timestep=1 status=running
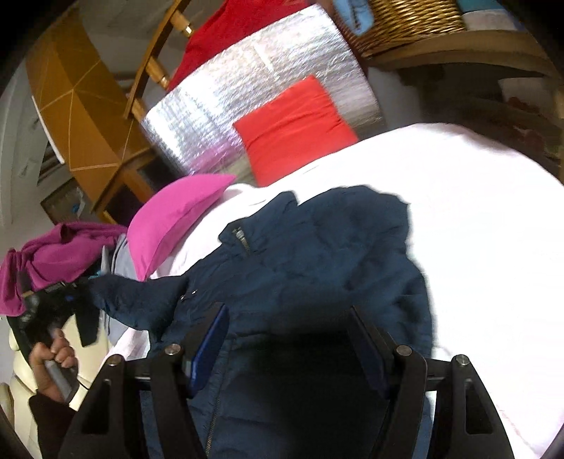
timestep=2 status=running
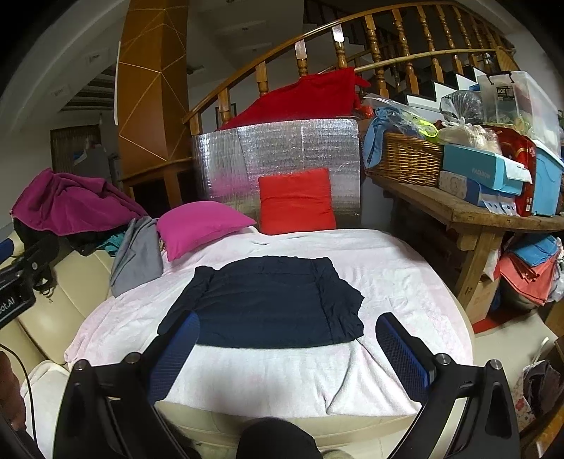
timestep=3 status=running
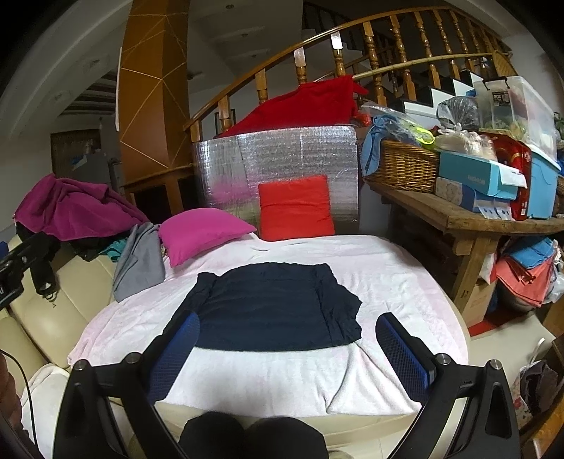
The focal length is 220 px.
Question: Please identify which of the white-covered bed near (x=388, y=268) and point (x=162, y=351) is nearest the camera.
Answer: Point (x=162, y=351)

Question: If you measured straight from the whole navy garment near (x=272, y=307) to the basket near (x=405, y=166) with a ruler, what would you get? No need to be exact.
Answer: 77 cm

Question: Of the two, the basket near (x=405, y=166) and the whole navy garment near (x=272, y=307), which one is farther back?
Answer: The basket

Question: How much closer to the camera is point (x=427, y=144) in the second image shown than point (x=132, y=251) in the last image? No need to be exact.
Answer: 17 cm

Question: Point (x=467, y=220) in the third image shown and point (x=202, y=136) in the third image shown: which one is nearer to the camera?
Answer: Point (x=467, y=220) in the third image shown

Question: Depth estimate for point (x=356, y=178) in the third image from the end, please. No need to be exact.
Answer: 40 cm

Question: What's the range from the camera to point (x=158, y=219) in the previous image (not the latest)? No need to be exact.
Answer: 94 cm

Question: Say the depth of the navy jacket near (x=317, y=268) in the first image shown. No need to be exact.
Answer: 26 cm

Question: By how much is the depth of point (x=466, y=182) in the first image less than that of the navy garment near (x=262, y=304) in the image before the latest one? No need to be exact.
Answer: 26 cm

